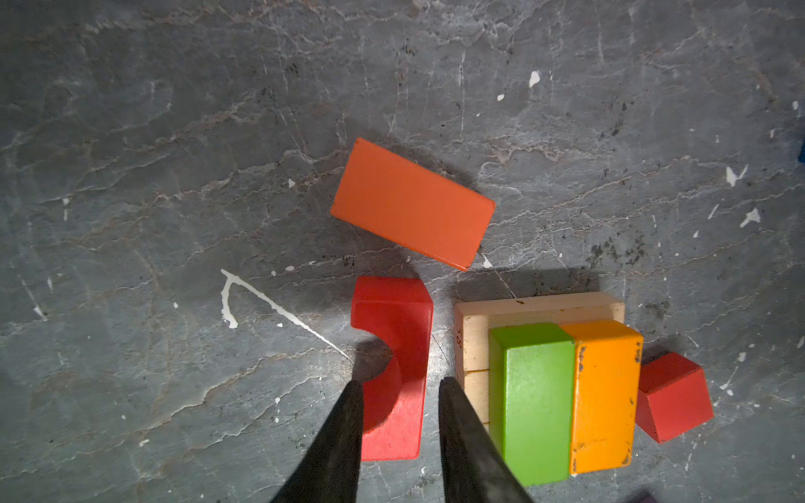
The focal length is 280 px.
[request] How long is the orange bar at pixel (395, 198) physically, in m? Round it. Number only.
[reply] 0.06
[request] What's the camera depth reading for the red cube at pixel (675, 407), in m? Round it. Number only.
[reply] 0.14
[request] Estimate the camera's range to the green bar at pixel (532, 351). (Unit: m) Round it. Number only.
[reply] 0.11
